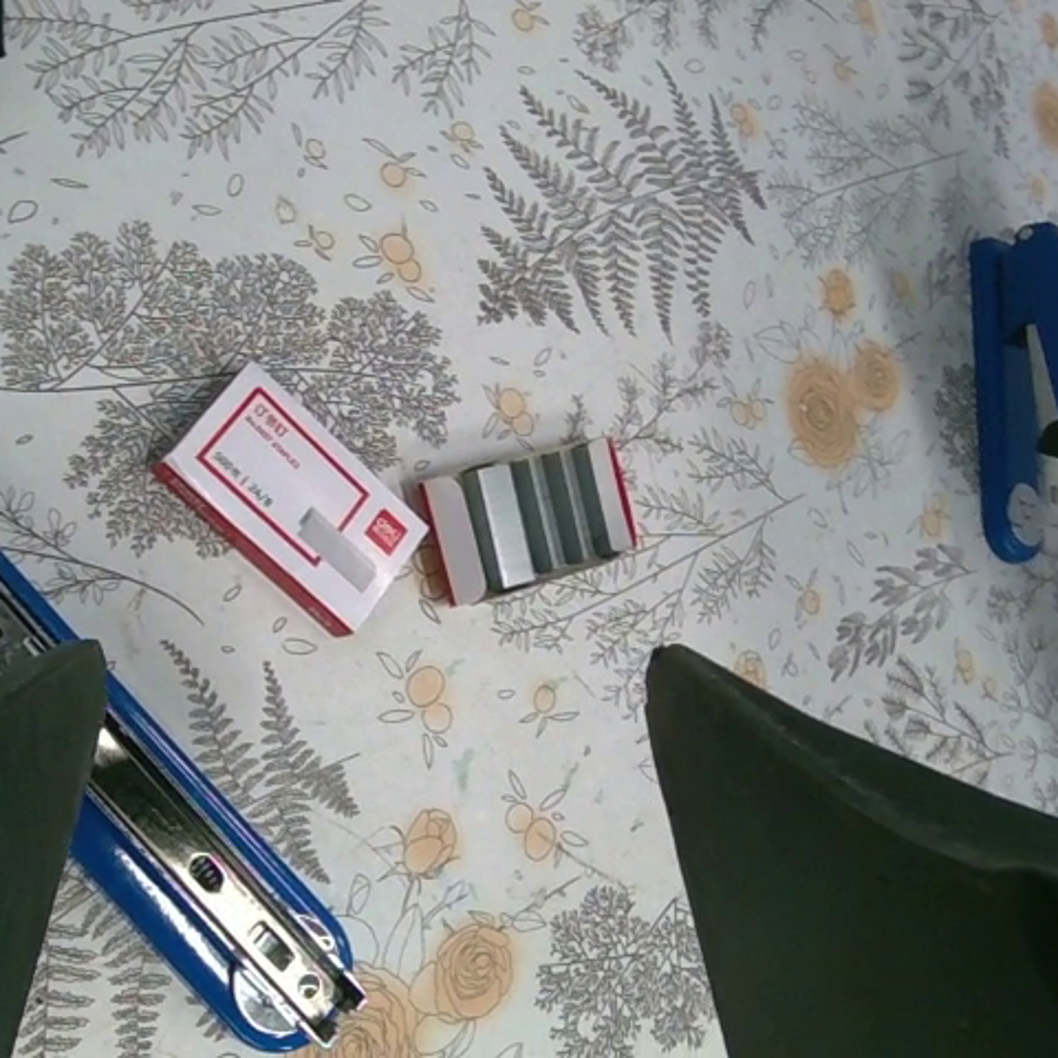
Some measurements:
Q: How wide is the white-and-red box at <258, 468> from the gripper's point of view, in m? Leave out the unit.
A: 0.040
